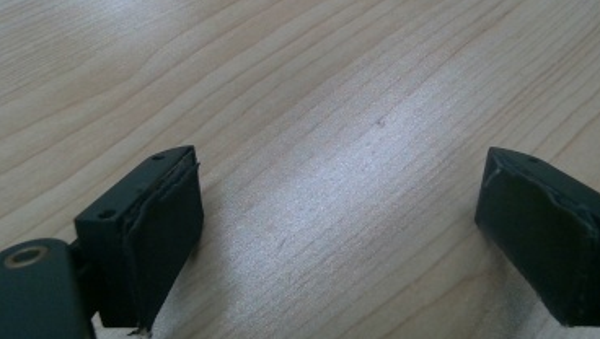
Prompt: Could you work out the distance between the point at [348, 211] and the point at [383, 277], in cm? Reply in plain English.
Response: The direct distance between the point at [348, 211] and the point at [383, 277] works out to 2.1 centimeters.

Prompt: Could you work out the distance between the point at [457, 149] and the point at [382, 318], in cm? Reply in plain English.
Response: The direct distance between the point at [457, 149] and the point at [382, 318] works out to 5.8 centimeters.

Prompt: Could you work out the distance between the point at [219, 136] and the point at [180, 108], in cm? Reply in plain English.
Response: The direct distance between the point at [219, 136] and the point at [180, 108] works out to 1.8 centimeters.

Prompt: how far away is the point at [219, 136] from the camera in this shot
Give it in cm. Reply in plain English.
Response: In camera coordinates, the point at [219, 136] has a depth of 11.6 centimeters.

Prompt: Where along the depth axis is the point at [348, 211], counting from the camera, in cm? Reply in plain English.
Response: The range from the camera to the point at [348, 211] is 10.4 centimeters.

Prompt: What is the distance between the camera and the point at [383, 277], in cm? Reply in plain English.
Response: From where the picture was taken, the point at [383, 277] is about 9.5 centimeters away.

